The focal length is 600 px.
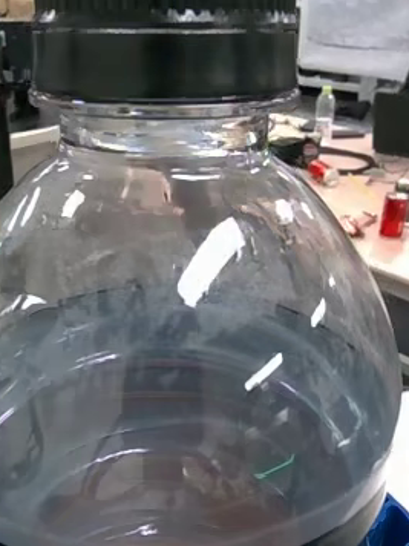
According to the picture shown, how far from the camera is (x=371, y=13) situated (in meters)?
5.688

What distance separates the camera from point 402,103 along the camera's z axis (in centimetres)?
204.3

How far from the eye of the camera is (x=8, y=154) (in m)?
0.578

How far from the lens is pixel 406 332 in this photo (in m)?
2.584

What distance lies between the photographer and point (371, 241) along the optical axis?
56.53 inches

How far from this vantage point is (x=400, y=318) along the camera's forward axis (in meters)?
2.690

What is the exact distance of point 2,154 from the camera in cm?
57.3
